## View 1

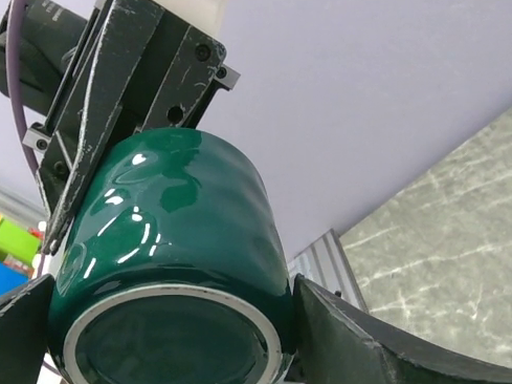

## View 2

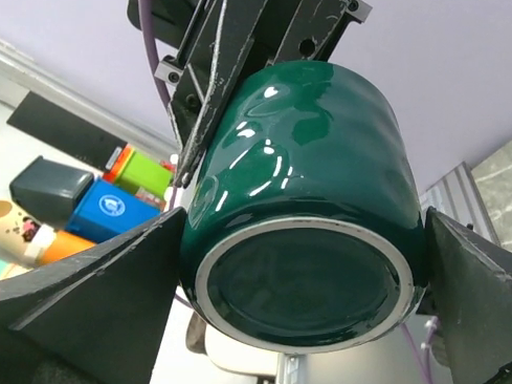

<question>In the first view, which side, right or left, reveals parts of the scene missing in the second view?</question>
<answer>right</answer>
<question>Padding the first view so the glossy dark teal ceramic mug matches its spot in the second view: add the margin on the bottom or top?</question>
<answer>bottom</answer>
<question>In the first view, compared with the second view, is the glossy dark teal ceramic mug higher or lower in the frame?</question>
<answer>lower</answer>
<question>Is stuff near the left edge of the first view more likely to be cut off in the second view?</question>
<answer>no</answer>
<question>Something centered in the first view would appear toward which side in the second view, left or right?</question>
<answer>right</answer>
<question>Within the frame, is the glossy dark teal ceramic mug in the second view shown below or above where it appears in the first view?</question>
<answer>above</answer>
